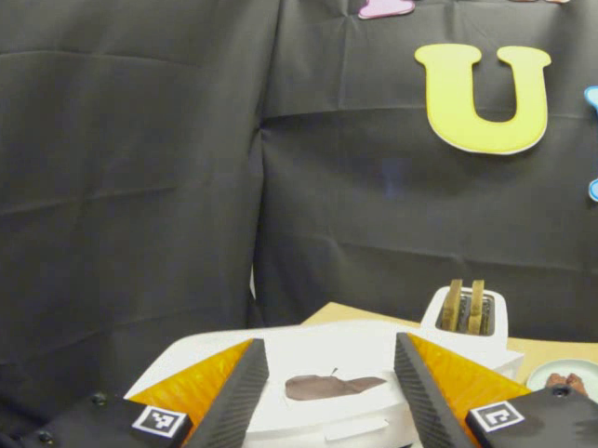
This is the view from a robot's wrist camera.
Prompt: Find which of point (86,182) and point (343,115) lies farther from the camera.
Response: Of point (86,182) and point (343,115), the camera is farther from point (343,115).

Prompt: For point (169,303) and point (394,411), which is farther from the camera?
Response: Of point (169,303) and point (394,411), the one farther from the camera is point (169,303).

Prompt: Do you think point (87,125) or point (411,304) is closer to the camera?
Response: Comparing point (87,125) and point (411,304), the smaller distance from the camera belongs to point (87,125).

